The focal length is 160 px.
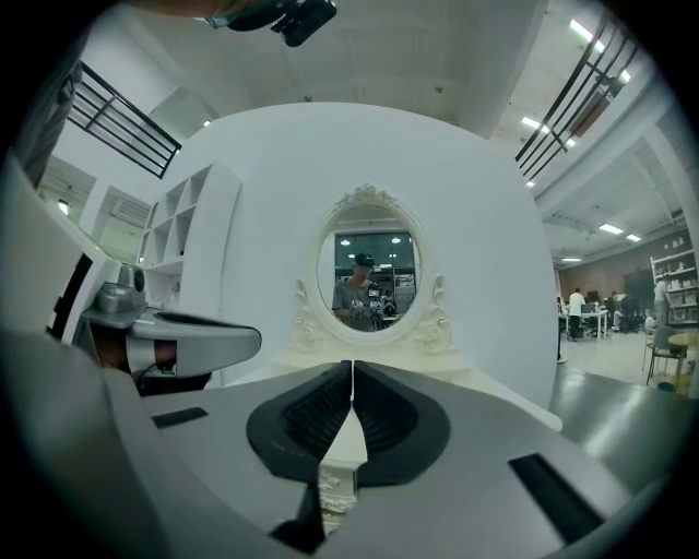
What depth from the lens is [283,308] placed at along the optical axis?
742mm

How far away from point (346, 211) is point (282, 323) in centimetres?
61.4

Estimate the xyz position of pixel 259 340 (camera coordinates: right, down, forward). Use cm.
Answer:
(-8.3, 5.6, 13.6)

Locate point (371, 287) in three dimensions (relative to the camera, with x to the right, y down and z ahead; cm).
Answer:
(9.2, 3.5, 69.6)

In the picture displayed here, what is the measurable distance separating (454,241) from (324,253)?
58.1 centimetres

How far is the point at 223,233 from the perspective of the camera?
845 mm

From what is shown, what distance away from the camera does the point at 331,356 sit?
65.0 cm

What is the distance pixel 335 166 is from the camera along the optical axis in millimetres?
786

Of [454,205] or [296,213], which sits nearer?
[454,205]

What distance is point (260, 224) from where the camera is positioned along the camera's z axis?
0.838 meters

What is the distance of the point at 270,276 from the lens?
2.558ft

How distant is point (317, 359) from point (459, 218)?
0.882 meters

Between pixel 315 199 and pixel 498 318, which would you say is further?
pixel 315 199

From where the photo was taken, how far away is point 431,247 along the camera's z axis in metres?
0.644

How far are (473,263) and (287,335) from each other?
88.8cm

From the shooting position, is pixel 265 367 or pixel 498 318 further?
pixel 265 367

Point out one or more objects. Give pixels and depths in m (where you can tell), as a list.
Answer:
- ornate oval mirror (372,272)
- person (359,292): 0.701 m
- white bench (478,380): 0.523 m

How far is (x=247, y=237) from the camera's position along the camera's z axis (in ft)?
2.794
